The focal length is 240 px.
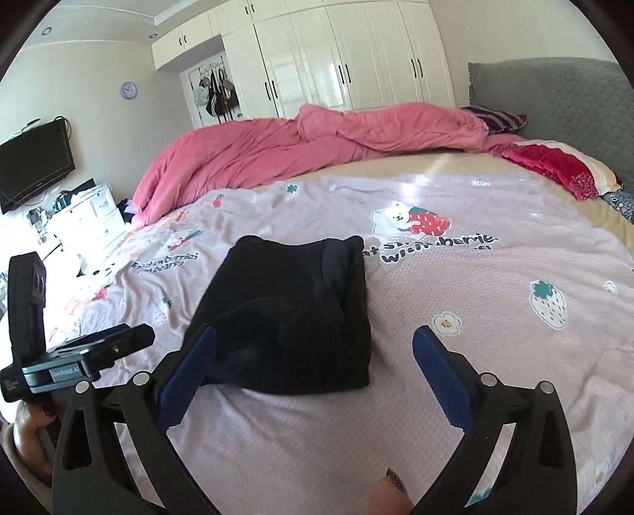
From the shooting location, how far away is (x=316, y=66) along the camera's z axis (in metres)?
1.94

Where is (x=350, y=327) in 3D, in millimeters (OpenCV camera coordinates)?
(29, 54, 191)

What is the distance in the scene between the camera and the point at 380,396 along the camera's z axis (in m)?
0.18

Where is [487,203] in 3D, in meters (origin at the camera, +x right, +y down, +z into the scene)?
(0.362, -0.119, 0.409)

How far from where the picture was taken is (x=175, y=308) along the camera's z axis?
362mm

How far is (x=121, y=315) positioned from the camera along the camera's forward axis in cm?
35.8

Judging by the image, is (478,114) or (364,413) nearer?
(364,413)

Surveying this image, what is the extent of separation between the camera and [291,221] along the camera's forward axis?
53.7 cm

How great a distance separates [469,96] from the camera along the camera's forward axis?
4.239 ft

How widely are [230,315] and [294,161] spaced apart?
0.89m

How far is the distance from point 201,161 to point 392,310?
1.01 meters

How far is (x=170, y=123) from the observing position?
2354 mm

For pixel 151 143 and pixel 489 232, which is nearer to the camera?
pixel 489 232

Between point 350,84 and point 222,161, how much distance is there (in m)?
1.91

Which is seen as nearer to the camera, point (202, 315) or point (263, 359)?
point (263, 359)

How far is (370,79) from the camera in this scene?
197.1cm

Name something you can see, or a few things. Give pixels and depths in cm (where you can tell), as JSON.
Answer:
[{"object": "grey headboard", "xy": [554, 95]}, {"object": "dark television", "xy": [33, 162]}, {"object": "lilac strawberry-bear bedsheet", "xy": [495, 325], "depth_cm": 20.1}, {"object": "rumpled pink duvet", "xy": [317, 138], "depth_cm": 106.2}]

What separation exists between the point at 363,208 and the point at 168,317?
437mm
